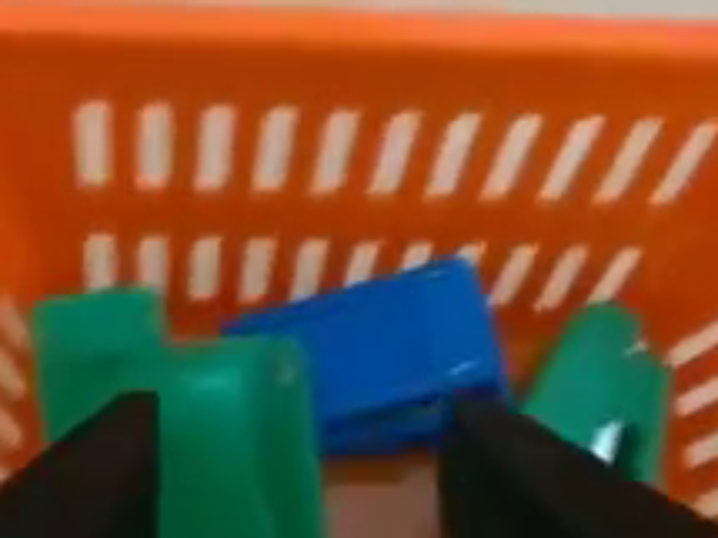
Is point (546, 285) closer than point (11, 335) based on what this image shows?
No

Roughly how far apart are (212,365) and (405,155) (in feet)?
0.118

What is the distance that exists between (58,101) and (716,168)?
79 millimetres

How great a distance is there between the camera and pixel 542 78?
0.122m

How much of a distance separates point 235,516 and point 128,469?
3.0 centimetres

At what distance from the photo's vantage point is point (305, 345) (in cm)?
13.2

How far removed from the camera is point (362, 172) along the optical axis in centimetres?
12.9

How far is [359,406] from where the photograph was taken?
0.130 m

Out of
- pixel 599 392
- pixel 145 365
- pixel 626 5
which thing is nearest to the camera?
pixel 145 365

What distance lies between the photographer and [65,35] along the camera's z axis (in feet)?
0.345

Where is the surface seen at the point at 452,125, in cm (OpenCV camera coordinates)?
(1.0, -1.7, 13.0)

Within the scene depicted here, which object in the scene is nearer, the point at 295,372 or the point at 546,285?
the point at 295,372

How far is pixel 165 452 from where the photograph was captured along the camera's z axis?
111mm

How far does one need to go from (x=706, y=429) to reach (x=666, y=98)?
4.7 cm

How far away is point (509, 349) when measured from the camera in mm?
162

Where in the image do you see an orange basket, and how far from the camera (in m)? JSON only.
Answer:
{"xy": [455, 91], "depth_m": 0.122}

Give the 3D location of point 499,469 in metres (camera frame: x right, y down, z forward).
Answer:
(0.011, 0.016, 0.091)

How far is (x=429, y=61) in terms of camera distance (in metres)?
0.118
